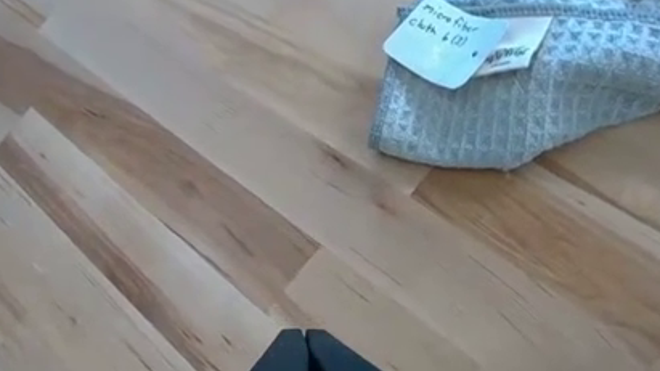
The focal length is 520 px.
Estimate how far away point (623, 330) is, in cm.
20.7
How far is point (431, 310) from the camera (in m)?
0.23
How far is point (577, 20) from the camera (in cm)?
21.4
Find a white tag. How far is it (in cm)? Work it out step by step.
Pixel: (445, 39)
Opposite edges: (419, 76), (462, 12)
Size in pixels = sqrt((462 - 419)**2 + (76 - 12)**2) = 77 px
True size ~ 3.6 cm
Depth = focal length * true size / size in pixels = 520 * 3.6 / 77 = 24.3 cm
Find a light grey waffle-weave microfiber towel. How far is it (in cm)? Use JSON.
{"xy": [652, 45], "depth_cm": 19.9}
